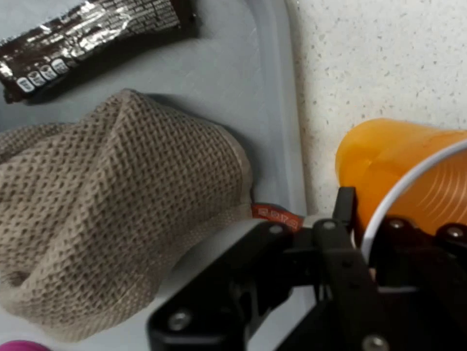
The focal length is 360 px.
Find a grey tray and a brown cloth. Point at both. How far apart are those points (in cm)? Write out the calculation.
Grey tray: pixel (230, 72), depth ≈ 22.5 cm
Brown cloth: pixel (118, 209), depth ≈ 17.4 cm
Gap in the image plane ≈ 9.4 cm
Depth gap = 22.5 - 17.4 = 5.1 cm
Total distance = sqrt(gap in the image plane^2 + depth gap^2) = sqrt(9.4^2 + 5.1^2) = 10.7 cm
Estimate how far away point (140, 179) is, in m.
0.180
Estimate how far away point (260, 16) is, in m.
0.208
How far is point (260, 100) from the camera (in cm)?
23.2
